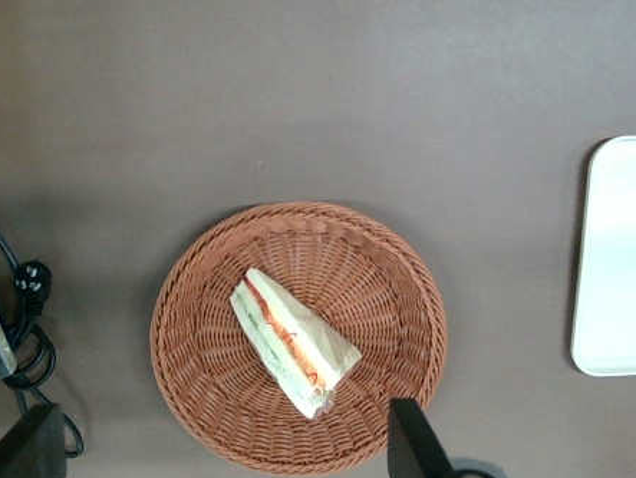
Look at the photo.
[request] How far is the surface at (455, 392) from me, looking through this camera? A rough figure will do.
[reply] 64 centimeters.
[request] What's the range from the camera to the surface at (61, 382)? A rough figure will do.
[reply] 60 centimeters.
[request] Where along the depth axis is the surface at (563, 359), counting from the camera? A rough figure will do.
[reply] 63 centimeters.
[request] Judge whether the surface at (239, 203) lies more than 20 centimeters away from the camera. Answer yes or no.
[reply] Yes.
[request] Distance, the surface at (455, 392) to the surface at (239, 203)? A rough figure will do.
[reply] 32 centimeters.
